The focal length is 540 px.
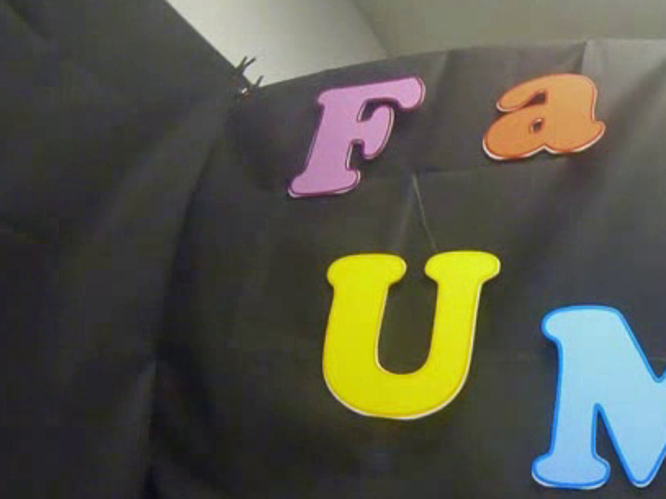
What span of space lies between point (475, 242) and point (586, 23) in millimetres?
1717

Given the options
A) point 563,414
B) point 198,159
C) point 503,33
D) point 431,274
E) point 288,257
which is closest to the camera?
point 563,414

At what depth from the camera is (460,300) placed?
2.630ft

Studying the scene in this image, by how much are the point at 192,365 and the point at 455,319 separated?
0.587 meters

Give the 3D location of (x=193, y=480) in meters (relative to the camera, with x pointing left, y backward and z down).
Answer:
(0.327, -0.985, 0.472)

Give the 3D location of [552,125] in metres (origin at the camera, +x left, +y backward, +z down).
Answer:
(-0.365, -0.905, -0.270)

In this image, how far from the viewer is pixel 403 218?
94.9cm

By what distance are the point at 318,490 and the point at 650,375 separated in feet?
1.883

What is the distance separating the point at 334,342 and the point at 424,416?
8.53 inches

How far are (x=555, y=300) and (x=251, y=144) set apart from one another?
88.3 centimetres

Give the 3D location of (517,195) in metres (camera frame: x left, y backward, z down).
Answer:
(-0.292, -0.843, -0.104)

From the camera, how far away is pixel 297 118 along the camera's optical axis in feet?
4.152

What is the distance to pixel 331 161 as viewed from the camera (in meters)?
1.142

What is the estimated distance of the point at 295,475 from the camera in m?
0.853

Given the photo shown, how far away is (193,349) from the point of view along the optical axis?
1.099 meters

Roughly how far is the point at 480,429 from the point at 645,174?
526mm

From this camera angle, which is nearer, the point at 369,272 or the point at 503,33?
the point at 369,272

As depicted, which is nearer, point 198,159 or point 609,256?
point 609,256

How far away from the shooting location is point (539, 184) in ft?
2.730

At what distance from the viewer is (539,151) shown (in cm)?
89.2

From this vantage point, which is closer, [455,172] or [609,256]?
[609,256]

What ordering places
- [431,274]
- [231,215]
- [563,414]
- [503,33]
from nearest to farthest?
1. [563,414]
2. [431,274]
3. [231,215]
4. [503,33]

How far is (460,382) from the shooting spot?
2.455 ft
